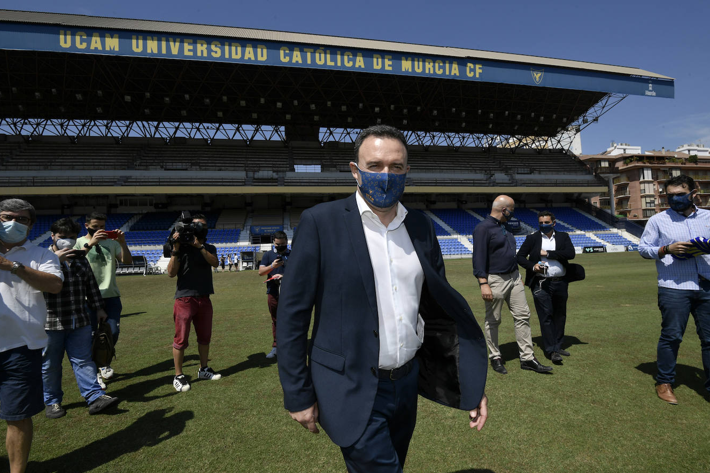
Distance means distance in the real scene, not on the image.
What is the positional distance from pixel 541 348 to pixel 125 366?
21.2 feet

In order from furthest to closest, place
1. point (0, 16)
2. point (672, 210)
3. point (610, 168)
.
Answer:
1. point (610, 168)
2. point (0, 16)
3. point (672, 210)

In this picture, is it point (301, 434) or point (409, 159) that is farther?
point (409, 159)

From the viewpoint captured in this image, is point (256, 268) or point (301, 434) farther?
point (256, 268)

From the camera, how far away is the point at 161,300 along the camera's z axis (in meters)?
12.6

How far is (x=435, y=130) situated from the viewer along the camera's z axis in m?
38.6

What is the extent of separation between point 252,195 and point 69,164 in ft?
49.7

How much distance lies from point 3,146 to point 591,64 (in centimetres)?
5224

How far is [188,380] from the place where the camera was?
15.4 feet

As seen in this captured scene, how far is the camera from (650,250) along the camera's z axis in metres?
3.97

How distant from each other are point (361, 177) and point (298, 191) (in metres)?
30.7

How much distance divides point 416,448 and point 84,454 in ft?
9.34

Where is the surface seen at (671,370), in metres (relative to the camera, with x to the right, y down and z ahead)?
(3.33, 1.41, 3.80)

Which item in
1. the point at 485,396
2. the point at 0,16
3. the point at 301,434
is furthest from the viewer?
the point at 0,16

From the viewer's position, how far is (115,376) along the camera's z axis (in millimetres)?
5100

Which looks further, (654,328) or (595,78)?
(595,78)

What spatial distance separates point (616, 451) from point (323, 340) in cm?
287

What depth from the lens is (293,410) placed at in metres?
1.54

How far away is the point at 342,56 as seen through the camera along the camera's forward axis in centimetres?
2462

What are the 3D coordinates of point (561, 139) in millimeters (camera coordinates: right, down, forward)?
(23893, -11216, 41896)

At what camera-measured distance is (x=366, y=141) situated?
1803mm

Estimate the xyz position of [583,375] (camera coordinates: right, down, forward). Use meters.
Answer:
(2.83, 1.73, 4.48)

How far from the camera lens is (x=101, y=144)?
33.4 meters
